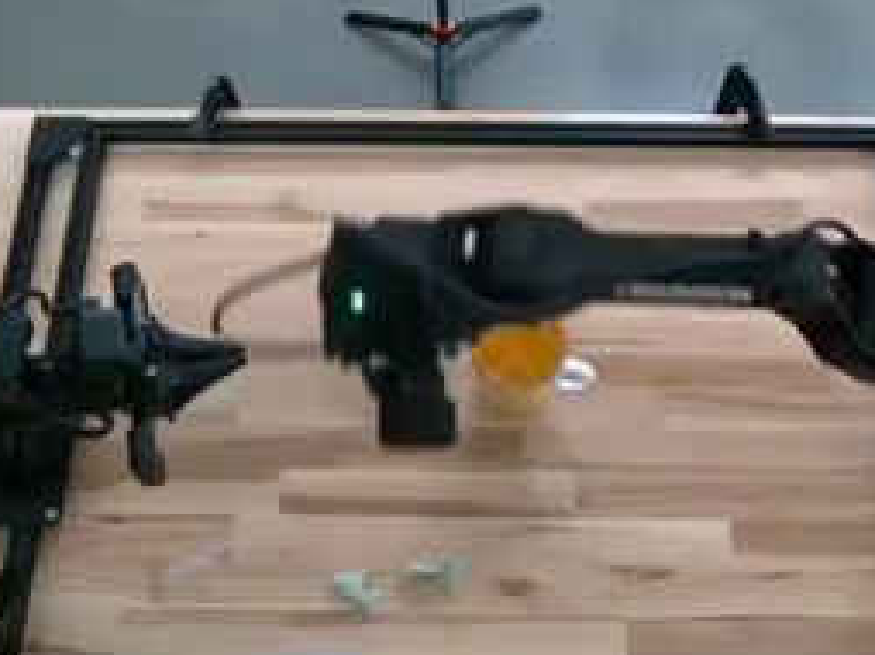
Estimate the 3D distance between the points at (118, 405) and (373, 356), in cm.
21.8
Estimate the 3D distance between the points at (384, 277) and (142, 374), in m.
0.27
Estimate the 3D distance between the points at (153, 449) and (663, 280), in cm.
40.8
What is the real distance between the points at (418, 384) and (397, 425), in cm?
4.1
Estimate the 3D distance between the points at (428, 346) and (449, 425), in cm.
7.2
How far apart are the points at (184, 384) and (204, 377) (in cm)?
1.8
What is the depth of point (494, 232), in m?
0.74
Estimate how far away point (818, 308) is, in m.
0.71
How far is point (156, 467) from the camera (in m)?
0.84
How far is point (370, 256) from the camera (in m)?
0.74
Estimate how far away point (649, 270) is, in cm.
71.6
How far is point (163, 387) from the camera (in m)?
0.87
